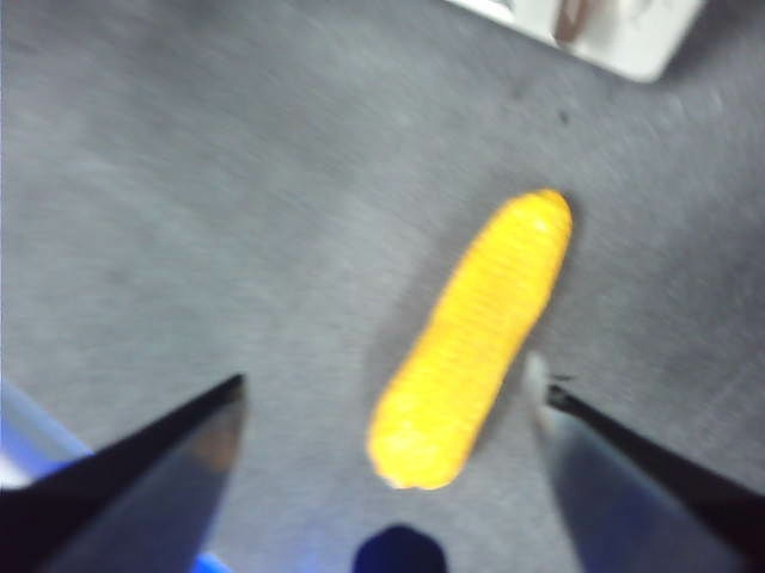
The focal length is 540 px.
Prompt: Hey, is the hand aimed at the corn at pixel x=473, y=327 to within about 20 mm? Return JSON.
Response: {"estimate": false}

